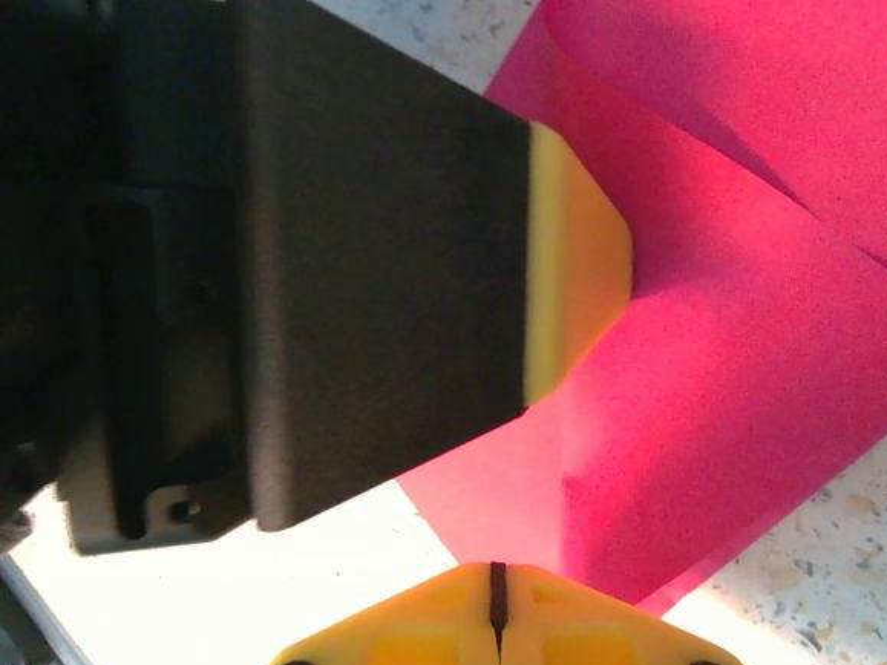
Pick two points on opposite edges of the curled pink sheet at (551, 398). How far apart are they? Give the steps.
Physical span ≈ 10.0 cm
Opposite edges: (433, 524), (770, 168)
Span in pixels = √((770 − 433)² + (524 − 168)²) = 490 px
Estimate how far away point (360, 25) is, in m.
0.14
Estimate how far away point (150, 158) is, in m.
0.06
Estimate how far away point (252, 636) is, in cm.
18.5
